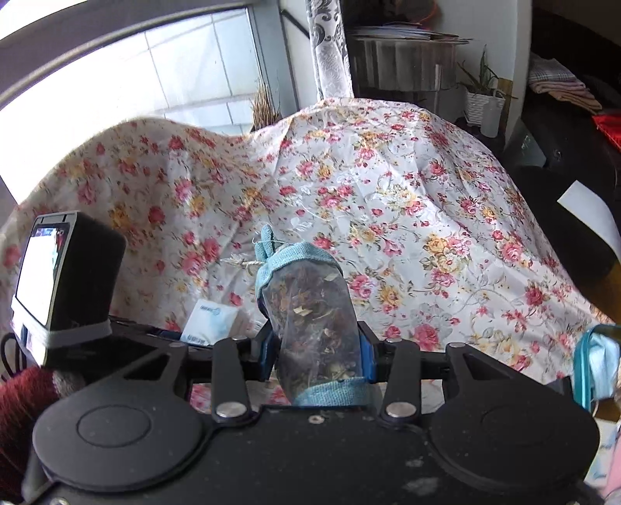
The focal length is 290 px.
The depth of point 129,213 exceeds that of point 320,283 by 14 cm.
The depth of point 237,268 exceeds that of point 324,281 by 18 cm.
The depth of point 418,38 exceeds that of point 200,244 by 19 cm.
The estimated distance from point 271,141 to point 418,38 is 44 cm.
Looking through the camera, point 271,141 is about 47 cm away.
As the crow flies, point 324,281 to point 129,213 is 26 cm.
